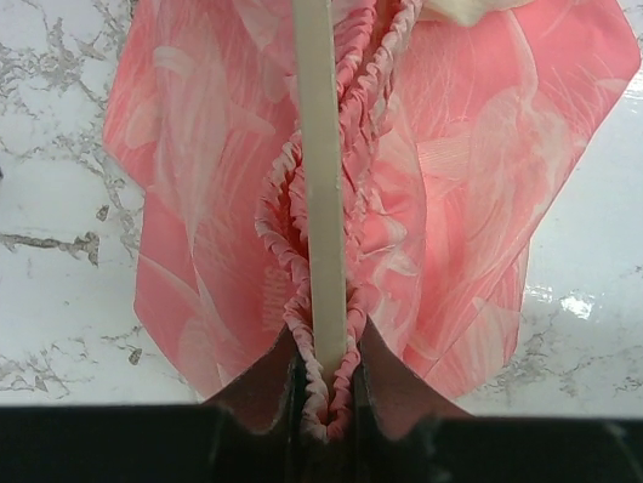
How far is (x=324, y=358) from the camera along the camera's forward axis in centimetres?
9.9

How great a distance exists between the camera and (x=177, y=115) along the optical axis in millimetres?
208

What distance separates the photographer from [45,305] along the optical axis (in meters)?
0.26

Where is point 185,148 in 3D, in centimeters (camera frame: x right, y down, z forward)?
(-5.9, -4.0, 21.0)

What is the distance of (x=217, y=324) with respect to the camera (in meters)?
0.21

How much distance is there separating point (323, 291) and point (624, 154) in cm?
19.5

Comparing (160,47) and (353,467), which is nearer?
(353,467)

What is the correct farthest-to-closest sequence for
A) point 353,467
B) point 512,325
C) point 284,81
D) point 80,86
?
point 80,86 > point 512,325 > point 284,81 > point 353,467

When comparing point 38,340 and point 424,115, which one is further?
point 38,340

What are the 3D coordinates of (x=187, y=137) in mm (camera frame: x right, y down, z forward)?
(-58, -45, 209)

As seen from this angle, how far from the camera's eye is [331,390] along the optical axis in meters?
0.10

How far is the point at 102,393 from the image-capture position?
0.27 meters

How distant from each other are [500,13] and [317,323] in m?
0.17

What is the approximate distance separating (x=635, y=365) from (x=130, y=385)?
26.9 cm

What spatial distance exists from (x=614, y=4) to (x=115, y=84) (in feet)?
0.74

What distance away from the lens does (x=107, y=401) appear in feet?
0.88

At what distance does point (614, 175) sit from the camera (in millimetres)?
221

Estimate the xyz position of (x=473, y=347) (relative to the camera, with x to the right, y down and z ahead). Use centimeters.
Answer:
(7.0, 4.9, 21.4)

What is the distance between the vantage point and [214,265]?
206 millimetres

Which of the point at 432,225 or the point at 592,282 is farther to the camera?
the point at 592,282

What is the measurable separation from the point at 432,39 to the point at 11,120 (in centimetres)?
21.4

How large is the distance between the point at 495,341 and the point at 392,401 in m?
0.16

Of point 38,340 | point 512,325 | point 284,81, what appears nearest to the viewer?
point 284,81
